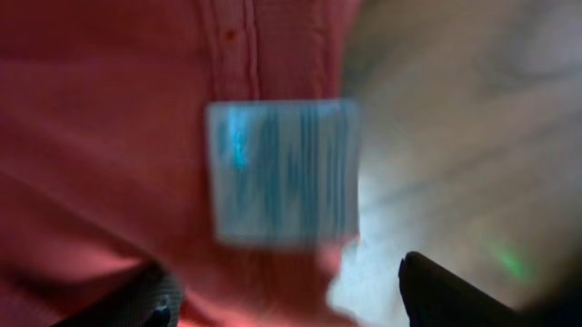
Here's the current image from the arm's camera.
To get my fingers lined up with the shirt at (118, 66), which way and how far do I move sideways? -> Left 6 centimeters
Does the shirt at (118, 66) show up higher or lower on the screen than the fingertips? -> Higher
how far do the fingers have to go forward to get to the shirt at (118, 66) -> Approx. 3 centimeters
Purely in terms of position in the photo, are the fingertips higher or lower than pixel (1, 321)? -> Higher
